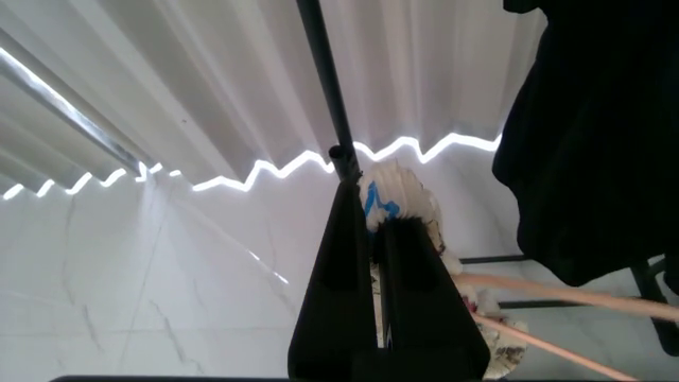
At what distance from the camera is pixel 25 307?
136.2 centimetres

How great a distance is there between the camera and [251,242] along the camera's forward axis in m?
1.31

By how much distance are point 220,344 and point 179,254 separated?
40.1 centimetres

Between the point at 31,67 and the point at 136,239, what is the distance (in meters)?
0.69

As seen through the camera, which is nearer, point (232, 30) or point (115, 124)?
point (232, 30)

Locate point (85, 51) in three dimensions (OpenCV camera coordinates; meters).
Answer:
(-0.765, -0.433, 1.035)

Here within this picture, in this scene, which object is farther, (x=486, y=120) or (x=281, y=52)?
(x=486, y=120)

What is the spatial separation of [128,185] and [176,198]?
0.902 ft

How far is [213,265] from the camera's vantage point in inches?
51.11

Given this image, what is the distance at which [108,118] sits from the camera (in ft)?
4.20

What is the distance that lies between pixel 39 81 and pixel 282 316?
1121mm

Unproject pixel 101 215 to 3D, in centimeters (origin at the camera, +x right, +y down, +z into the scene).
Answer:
(-103.9, 9.8, 150.8)

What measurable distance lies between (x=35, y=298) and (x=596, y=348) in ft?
6.52

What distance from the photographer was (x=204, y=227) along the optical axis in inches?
54.39

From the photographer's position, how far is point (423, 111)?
123.9 centimetres

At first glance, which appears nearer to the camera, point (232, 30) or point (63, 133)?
point (232, 30)

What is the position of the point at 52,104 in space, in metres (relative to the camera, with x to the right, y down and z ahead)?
(-1.010, -0.317, 1.209)

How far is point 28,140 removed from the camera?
1386 millimetres

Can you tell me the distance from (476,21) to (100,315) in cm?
162.7

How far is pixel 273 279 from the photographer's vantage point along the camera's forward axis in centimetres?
122.9

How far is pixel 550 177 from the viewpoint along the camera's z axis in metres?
0.59
